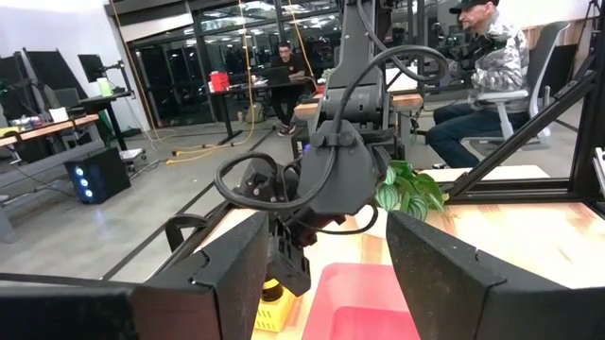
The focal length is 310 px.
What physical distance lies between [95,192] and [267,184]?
3.787 m

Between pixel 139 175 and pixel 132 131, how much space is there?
69.97 inches

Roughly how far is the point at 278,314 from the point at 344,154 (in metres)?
0.251

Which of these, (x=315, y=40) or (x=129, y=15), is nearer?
(x=315, y=40)

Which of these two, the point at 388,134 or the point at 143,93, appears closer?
the point at 388,134

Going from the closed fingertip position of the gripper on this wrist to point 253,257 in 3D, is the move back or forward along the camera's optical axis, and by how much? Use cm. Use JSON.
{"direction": "back", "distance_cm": 2.8}

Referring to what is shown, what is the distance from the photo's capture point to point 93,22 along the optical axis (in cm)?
499.7

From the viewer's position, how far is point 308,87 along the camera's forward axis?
4537 millimetres

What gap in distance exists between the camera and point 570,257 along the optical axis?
1.477ft

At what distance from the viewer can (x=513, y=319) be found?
0.169ft

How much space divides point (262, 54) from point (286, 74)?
85.9 cm

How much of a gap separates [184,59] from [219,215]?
547.0 centimetres

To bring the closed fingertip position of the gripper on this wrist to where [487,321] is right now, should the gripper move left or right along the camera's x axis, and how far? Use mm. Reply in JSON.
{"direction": "right", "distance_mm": 25}

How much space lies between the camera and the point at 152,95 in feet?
18.693

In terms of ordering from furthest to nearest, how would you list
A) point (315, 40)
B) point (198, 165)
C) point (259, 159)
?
point (315, 40) > point (198, 165) > point (259, 159)

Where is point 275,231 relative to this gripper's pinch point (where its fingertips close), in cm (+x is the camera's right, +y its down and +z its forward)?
(-4.0, 4.3, 21.3)

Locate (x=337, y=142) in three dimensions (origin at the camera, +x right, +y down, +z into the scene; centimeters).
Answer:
(2.7, -2.5, 25.1)

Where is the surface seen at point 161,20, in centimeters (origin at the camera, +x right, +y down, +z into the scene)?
(-247.2, -263.7, 522.7)

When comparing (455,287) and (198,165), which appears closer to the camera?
(455,287)

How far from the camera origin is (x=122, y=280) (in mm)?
2002

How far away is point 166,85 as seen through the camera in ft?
18.365

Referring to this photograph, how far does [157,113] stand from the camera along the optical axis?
5805 mm

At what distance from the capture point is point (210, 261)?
0.221ft

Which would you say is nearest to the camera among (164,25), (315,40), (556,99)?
(556,99)

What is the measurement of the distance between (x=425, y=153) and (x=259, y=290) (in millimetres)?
3224

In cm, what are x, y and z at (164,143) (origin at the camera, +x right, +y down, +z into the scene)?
(-247.4, -53.0, 540.6)

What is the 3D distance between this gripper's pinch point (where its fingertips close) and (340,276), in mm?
327
